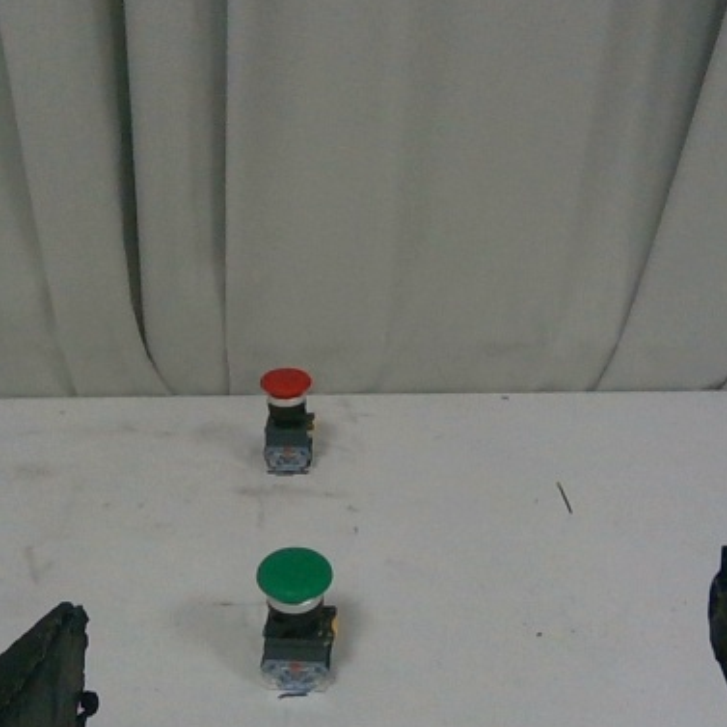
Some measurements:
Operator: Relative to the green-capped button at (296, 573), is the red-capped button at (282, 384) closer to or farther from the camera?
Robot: Farther
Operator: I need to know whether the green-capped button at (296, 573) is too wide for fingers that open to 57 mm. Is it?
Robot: Nope
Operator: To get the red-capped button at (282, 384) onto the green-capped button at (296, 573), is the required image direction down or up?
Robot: Down
